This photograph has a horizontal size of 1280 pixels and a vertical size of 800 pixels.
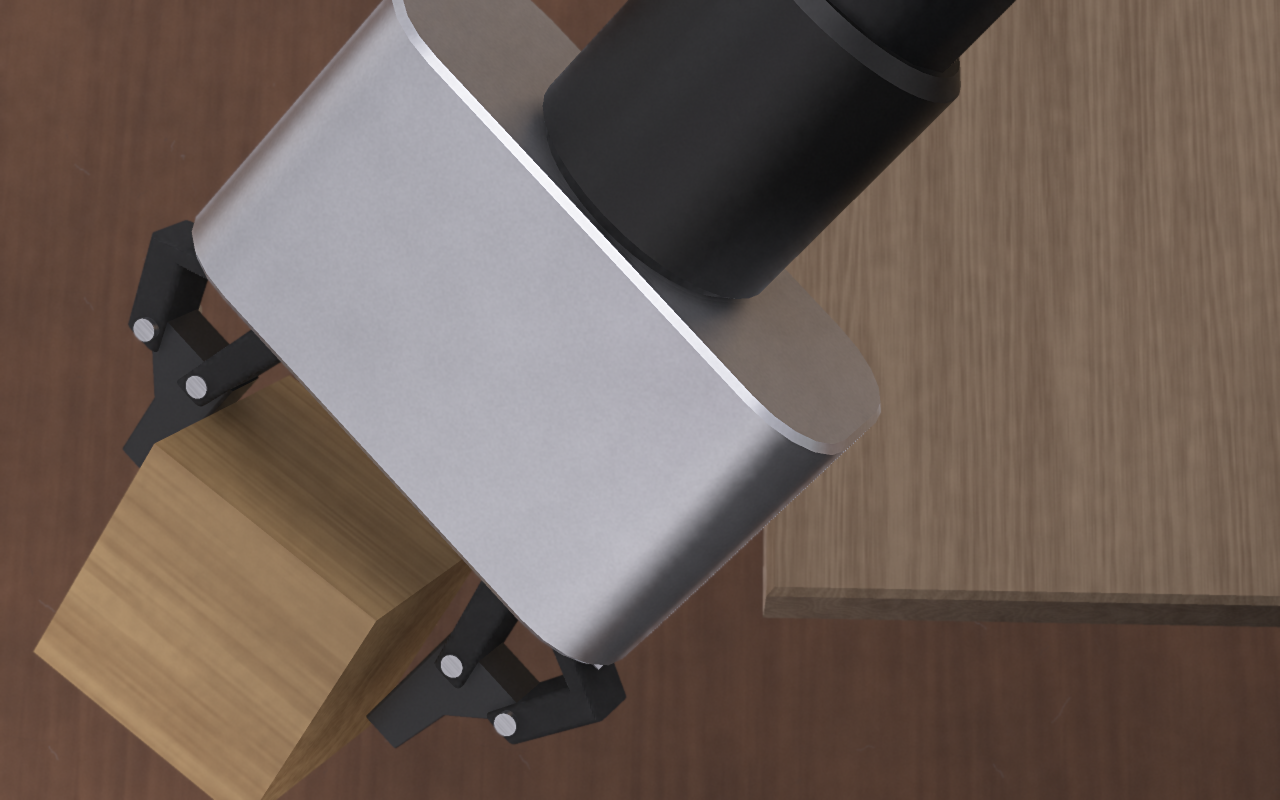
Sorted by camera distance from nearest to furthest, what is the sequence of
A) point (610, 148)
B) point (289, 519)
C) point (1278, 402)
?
1. point (610, 148)
2. point (289, 519)
3. point (1278, 402)

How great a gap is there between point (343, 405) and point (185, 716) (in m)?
0.074

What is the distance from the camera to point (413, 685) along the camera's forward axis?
542 mm

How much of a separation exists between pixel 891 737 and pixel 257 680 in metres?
0.950

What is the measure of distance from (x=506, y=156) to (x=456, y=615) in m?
1.000

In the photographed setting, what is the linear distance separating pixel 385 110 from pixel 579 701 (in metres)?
0.118

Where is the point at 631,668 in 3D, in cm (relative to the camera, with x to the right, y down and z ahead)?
(-0.4, 13.9, 146.0)

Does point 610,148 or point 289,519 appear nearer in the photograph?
point 610,148

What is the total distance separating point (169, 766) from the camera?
1.449m

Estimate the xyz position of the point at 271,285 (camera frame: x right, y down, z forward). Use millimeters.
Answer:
(-66, -21, 507)

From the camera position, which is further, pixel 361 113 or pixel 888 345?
pixel 888 345

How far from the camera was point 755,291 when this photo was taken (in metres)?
0.497

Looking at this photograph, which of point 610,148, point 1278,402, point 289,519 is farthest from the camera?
point 1278,402

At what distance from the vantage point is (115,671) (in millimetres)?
540

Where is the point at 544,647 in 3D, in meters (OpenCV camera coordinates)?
(-0.050, 0.129, 1.464)

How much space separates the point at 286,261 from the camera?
1.654ft

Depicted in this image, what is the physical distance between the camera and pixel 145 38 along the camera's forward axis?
61.43 inches

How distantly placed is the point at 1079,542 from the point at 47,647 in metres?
0.265

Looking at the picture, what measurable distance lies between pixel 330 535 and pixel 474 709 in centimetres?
4.3

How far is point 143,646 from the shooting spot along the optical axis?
0.537 m

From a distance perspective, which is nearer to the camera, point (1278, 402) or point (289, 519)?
point (289, 519)

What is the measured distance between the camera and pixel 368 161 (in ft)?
1.619

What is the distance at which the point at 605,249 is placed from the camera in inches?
18.96
